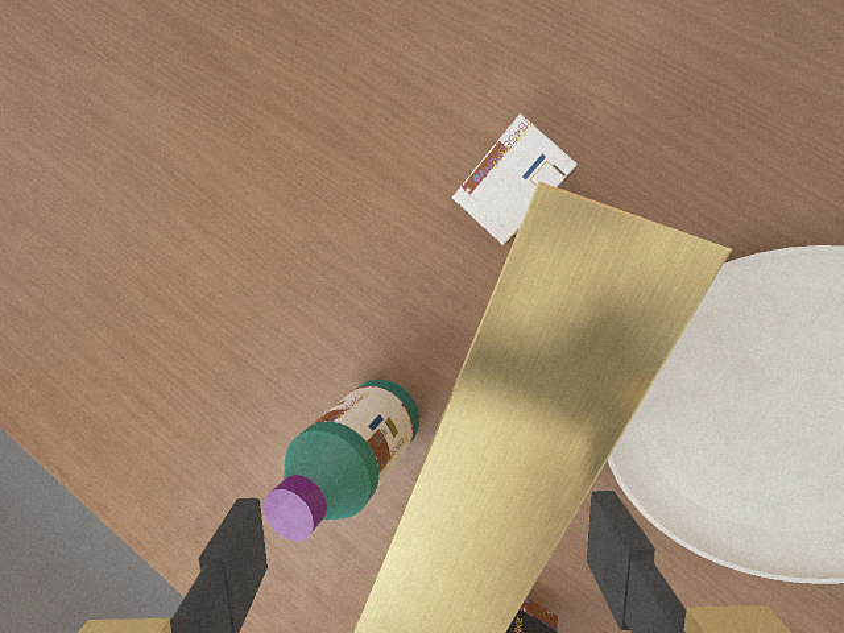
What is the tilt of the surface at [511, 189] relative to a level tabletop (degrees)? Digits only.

0

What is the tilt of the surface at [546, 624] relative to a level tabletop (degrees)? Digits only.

90

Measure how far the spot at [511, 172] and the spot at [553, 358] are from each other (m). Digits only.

0.148

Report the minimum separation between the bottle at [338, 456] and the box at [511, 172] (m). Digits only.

0.130

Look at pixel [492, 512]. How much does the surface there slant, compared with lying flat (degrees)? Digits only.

0

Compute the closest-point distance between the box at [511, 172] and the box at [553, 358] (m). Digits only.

0.004

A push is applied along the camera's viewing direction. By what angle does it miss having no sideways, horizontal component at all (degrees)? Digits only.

23

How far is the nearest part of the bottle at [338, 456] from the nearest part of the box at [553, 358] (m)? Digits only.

0.027

